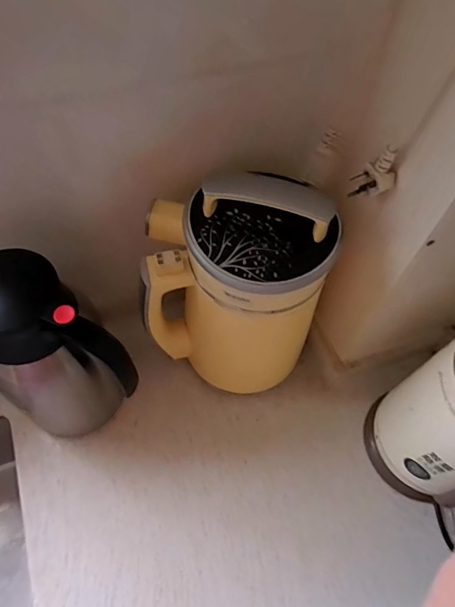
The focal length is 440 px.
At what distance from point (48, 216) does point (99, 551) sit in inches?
17.57

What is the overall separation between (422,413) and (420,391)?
2.3 centimetres

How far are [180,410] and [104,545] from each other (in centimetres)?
19.1

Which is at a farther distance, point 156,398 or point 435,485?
point 156,398

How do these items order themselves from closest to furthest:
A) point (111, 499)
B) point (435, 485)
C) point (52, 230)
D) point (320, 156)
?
point (320, 156) → point (435, 485) → point (111, 499) → point (52, 230)

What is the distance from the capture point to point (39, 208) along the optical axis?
2.010 feet

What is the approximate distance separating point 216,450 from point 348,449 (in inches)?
7.38

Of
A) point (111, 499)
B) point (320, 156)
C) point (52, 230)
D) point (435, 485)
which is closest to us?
point (320, 156)

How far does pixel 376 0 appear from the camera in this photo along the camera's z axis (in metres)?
0.69

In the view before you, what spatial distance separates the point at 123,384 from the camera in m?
0.49

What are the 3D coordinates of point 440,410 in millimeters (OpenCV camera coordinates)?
(212, 107, 441)

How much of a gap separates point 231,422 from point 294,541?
16.9 centimetres

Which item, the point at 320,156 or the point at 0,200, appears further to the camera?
the point at 0,200

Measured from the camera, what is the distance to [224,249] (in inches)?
16.75

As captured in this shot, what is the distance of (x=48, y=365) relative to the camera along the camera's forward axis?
46.0 cm

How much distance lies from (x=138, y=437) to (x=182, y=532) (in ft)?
0.45

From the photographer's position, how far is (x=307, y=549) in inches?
22.12

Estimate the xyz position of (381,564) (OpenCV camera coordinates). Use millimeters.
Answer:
(193, 328, 556)

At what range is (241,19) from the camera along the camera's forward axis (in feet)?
2.15

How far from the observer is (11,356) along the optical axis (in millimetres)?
413

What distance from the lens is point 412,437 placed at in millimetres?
509

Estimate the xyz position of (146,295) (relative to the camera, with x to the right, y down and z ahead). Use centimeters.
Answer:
(-8.9, -0.8, 48.6)

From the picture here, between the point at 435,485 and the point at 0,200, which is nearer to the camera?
the point at 435,485
